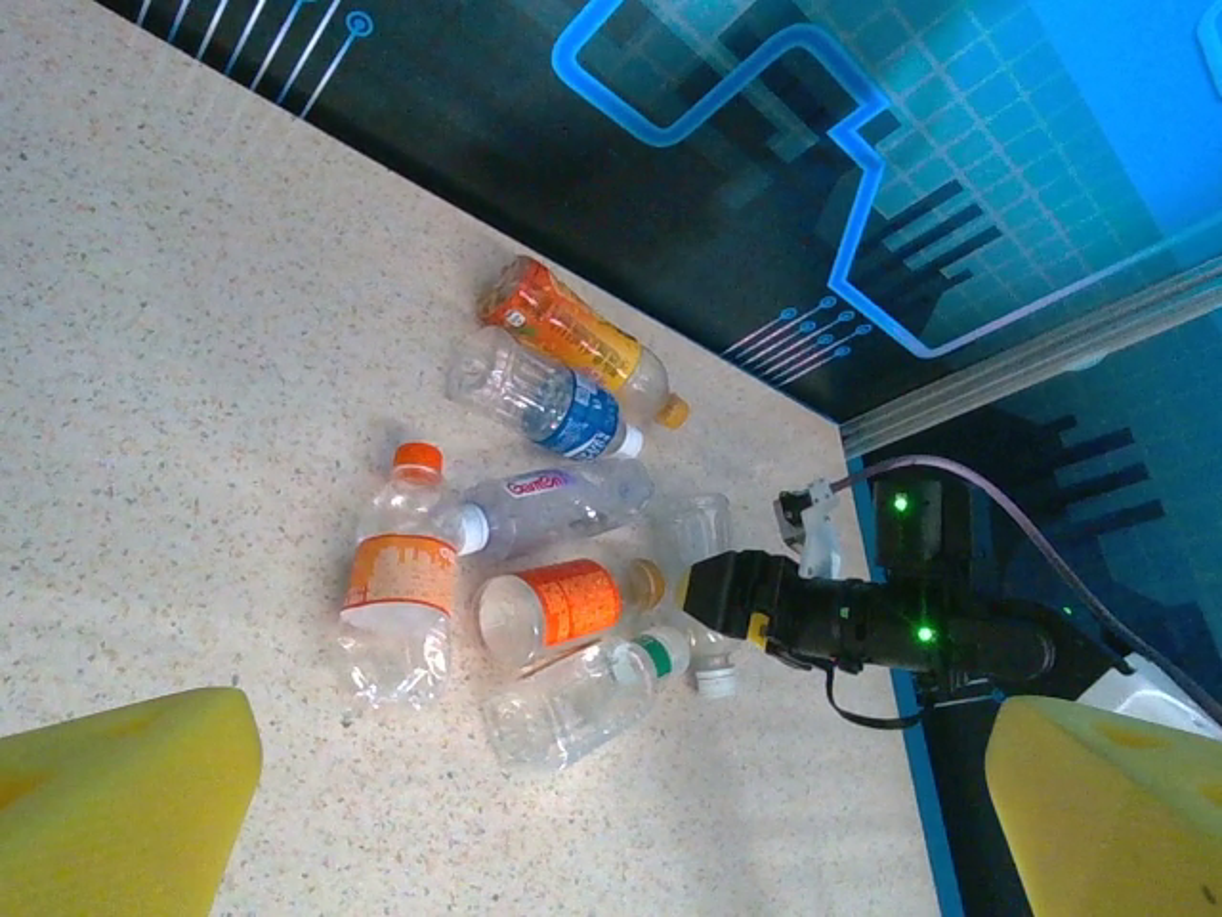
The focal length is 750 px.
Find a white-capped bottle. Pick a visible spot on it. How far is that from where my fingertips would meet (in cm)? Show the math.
Where the fingertips would meet: pixel (620, 730), depth ≈ 9.3 cm
White-capped bottle: pixel (558, 715), depth ≈ 43.9 cm
Forward = object depth - fingertip depth = 43.9 - 9.3 = 34.6 cm
Right of the fingertips ≈ -3.2 cm
Down from the fingertips ≈ 11.8 cm
Straight-line distance = √(forward² + right² + down²) = √(34.6² + (-3.2)² + 11.8²) = 36.7 cm
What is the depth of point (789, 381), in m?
0.931
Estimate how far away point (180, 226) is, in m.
0.448
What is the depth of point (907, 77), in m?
0.564
